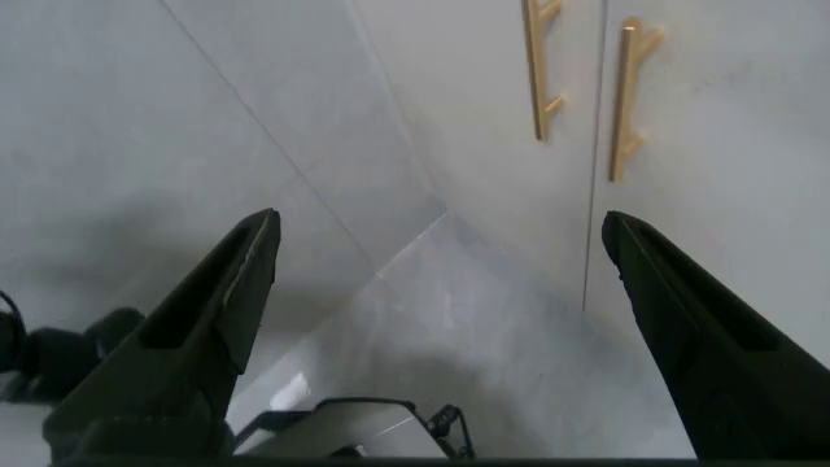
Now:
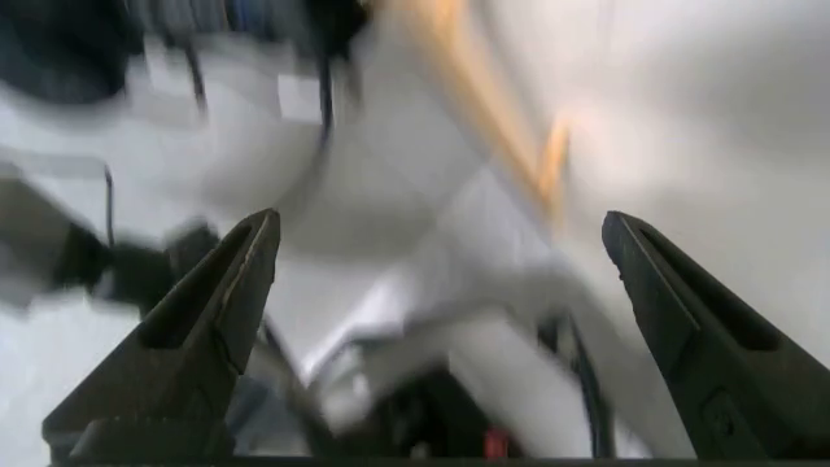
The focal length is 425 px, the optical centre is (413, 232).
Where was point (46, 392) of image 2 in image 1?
out of view
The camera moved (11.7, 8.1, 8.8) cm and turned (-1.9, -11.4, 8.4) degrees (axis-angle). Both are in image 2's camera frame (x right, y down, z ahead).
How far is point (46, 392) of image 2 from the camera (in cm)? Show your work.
Match in image 1: out of view, so can't triangulate
Depth by eye ~ 73.8 cm
